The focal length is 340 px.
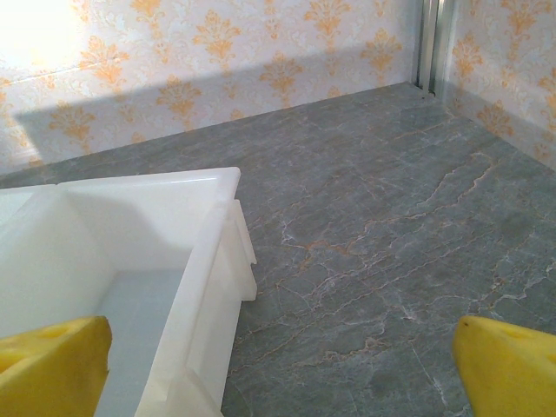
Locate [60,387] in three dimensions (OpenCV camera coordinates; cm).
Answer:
(-4.8, 4.0, 7.3)

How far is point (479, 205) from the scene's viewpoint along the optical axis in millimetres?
254

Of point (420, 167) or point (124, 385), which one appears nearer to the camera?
point (124, 385)

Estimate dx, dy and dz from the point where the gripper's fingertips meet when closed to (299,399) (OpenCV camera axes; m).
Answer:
(0.008, 0.061, 0.073)

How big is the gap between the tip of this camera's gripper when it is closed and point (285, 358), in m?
0.103

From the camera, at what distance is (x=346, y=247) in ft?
0.794

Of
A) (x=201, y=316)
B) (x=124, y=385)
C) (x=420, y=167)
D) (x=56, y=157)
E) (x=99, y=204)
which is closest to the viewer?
(x=201, y=316)

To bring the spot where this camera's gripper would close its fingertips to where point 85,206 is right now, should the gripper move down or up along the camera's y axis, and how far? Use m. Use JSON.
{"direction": "up", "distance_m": 0.035}

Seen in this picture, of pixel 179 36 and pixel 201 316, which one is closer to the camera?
pixel 201 316

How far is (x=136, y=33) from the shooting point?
0.403 metres

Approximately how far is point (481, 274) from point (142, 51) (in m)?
0.428

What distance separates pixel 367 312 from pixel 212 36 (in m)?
0.378

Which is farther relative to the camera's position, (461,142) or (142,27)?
(142,27)

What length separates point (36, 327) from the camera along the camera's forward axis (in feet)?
0.605

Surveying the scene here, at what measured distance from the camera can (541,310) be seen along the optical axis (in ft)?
0.600

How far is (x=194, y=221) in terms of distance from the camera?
213mm

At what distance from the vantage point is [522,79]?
0.349 m

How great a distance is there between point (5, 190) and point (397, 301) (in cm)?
25.7

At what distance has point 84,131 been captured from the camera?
45.4 cm

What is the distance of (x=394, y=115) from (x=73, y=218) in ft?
1.107

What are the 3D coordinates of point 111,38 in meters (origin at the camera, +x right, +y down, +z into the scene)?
(-0.202, -0.199, 0.401)

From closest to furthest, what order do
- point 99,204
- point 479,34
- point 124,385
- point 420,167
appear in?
point 124,385 → point 99,204 → point 420,167 → point 479,34

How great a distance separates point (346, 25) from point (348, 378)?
42.6cm

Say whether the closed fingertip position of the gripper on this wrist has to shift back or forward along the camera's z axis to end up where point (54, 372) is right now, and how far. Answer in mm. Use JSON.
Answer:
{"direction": "back", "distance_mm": 22}

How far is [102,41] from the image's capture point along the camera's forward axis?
0.401 metres

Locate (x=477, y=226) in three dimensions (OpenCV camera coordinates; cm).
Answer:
(13.8, 1.5, 23.8)

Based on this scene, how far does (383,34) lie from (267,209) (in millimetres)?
327
